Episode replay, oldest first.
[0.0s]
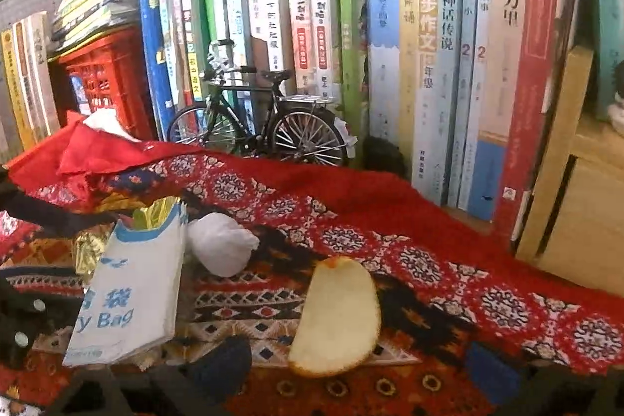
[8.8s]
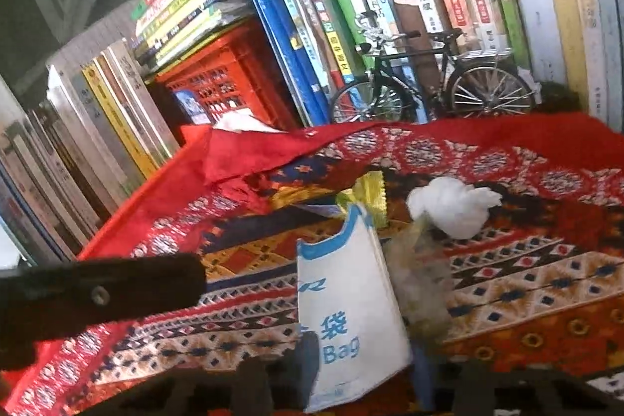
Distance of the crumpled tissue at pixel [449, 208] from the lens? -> 19.6 centimetres.
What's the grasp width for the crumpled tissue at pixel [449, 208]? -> 3.1 centimetres.
